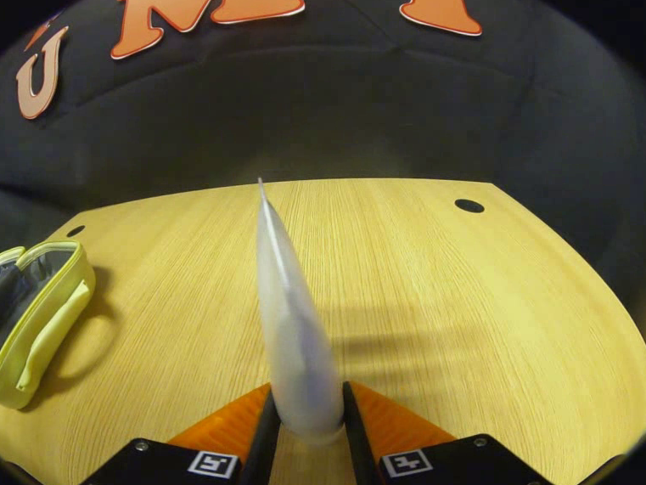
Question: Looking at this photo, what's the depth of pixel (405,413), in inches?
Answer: I'd estimate 3.8 inches.

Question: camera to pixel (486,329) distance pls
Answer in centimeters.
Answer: Maybe 20.3 centimeters.

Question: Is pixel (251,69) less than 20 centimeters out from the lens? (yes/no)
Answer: No

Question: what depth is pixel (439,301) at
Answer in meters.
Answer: 0.241 meters, roughly.

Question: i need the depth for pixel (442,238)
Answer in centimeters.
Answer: Estimated at 33.8 centimeters.

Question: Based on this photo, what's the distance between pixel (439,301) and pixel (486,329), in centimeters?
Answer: Approximately 5.9 centimeters.

